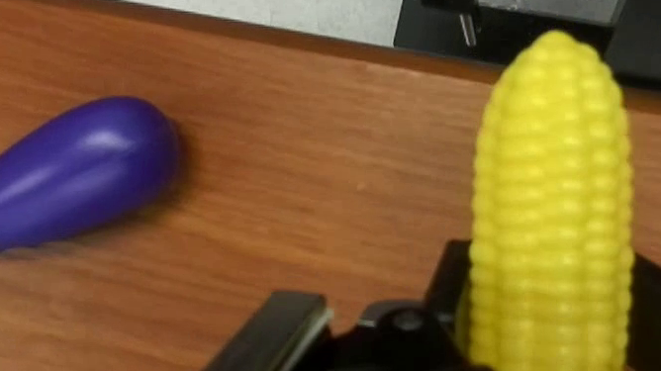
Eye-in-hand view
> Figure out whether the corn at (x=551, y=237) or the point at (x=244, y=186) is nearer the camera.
The corn at (x=551, y=237).
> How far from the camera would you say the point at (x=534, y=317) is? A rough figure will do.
5 inches.
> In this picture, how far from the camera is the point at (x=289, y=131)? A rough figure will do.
9 inches.
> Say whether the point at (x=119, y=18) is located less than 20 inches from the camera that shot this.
Yes.
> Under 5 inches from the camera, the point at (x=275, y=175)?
No.
